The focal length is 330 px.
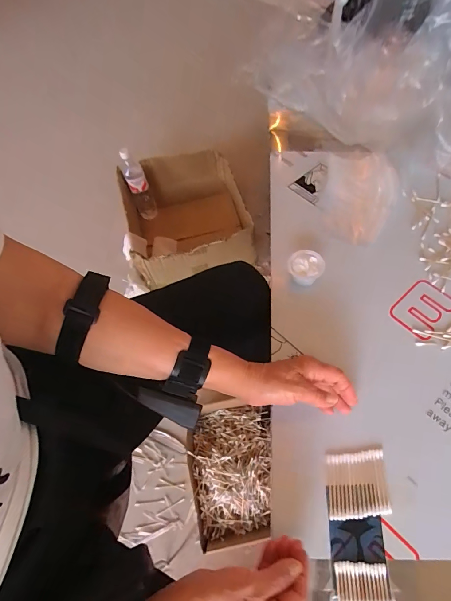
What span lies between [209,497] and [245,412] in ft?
0.72

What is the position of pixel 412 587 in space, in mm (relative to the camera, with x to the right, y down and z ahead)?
(198, 305, 279)

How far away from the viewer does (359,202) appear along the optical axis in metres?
0.57

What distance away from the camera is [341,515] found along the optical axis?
32.2 centimetres

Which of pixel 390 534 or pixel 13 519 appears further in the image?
pixel 390 534

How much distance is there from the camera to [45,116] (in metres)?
1.22

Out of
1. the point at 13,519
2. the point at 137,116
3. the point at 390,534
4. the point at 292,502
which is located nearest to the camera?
the point at 13,519

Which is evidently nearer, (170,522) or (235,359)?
(235,359)

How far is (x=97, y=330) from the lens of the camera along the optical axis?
1.054 feet

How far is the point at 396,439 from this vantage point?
0.36m

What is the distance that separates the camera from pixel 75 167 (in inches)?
46.40

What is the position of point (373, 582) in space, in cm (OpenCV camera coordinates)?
(15.6, 29.8, 28.4)

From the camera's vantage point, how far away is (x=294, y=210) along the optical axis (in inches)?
23.66

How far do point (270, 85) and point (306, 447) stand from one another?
0.76 metres

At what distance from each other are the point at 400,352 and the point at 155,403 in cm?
32.9

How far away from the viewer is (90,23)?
1306 millimetres

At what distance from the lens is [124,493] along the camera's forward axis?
0.40 meters

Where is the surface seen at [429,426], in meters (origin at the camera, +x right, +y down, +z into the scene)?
(0.259, 0.161, 0.365)

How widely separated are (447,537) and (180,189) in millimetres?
1254

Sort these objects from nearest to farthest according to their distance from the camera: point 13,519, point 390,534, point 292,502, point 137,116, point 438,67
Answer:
point 13,519 → point 390,534 → point 292,502 → point 438,67 → point 137,116

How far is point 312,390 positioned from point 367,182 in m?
0.40

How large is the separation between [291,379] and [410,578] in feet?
0.82

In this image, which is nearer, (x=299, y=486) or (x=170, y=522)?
(x=299, y=486)
